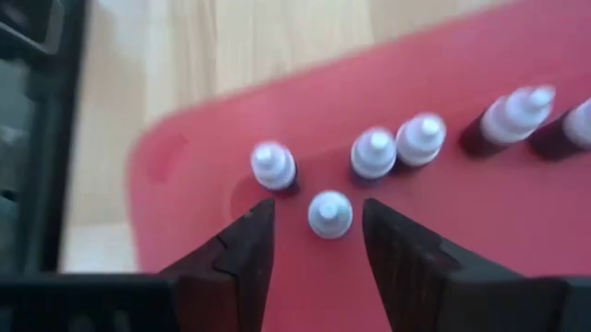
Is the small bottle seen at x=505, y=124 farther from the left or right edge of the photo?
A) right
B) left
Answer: B) left
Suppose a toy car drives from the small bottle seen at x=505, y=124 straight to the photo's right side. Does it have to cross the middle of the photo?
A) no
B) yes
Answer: A) no
